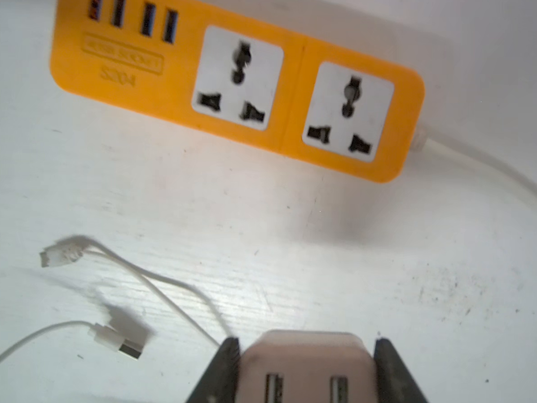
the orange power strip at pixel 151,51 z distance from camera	13.0cm
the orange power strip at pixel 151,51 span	16.0cm
